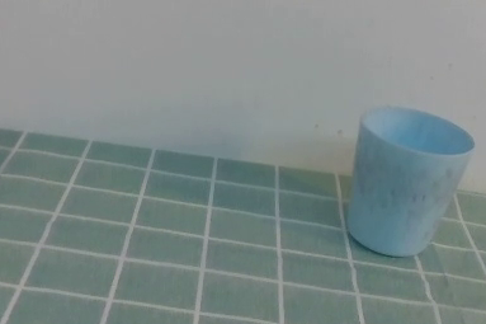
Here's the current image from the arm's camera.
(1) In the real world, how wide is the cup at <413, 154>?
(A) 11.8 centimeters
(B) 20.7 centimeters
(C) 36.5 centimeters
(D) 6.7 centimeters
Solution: (D) 6.7 centimeters
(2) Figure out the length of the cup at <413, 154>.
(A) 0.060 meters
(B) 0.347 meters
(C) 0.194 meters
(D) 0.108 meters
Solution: (D) 0.108 meters
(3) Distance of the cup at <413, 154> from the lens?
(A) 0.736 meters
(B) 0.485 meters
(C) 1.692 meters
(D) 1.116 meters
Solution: (B) 0.485 meters
